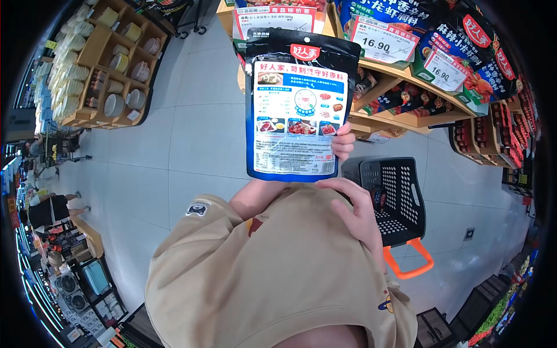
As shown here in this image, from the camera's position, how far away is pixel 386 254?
2.108ft

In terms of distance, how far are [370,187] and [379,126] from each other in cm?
56.9

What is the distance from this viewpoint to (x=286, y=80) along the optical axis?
0.801 ft

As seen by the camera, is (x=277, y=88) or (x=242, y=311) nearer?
(x=242, y=311)

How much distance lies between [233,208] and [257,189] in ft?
0.21

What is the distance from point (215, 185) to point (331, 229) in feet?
4.64

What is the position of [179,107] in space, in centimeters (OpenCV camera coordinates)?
(-95.9, -72.8, 146.6)

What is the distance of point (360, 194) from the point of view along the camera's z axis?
0.25m

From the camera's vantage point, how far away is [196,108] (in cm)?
147.0

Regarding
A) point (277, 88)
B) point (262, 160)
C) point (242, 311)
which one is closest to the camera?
point (242, 311)

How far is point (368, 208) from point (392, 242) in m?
0.74

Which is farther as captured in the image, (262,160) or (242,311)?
(262,160)

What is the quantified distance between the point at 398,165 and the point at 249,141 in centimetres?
108.9

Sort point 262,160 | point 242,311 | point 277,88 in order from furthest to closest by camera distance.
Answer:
point 262,160 → point 277,88 → point 242,311

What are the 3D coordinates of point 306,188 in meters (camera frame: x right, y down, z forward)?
(0.065, 0.017, 0.381)

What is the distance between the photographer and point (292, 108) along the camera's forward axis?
25.6cm

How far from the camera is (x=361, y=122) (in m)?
0.94

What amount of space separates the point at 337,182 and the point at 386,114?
62.1cm

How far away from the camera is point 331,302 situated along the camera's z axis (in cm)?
14.0

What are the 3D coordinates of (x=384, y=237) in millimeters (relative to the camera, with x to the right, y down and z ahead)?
(602, 310, 816)

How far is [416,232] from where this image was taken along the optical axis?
2.428ft

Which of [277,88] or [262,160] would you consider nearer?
[277,88]

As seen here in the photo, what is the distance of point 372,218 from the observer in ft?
0.79
